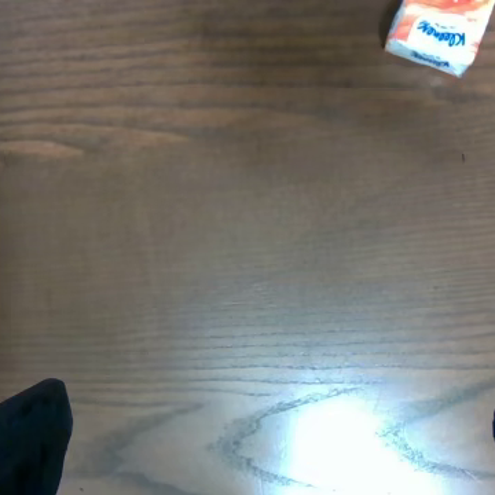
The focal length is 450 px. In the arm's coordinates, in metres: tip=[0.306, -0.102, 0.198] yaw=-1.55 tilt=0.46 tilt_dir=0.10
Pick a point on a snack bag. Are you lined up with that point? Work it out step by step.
Snack bag: pixel (436, 32)
Where the gripper would land: (290, 298)
Gap right in the image ≈ 0.085 m
Gap up in the image ≈ 0.166 m
Image right, in the arm's axes = (cos(yaw), sin(yaw)) = (cos(-1.55), sin(-1.55)) = (0.021, -1.000)
Image up, in the arm's axes = (-sin(yaw), cos(yaw)) = (1.000, 0.021)
Move = gap right * image right + gap up * image up = 0.085 * (0.021, -1.000) + 0.166 * (1.000, 0.021) = (0.168, -0.082) m
Target = tip + move = (0.306, -0.102) + (0.168, -0.082) = (0.474, -0.184) m
Length of the move = sqrt(0.168^2 + (-0.082)^2) = 0.187 m
Lined up (within 0.02 m)? 0.187 >= 0.02, so no
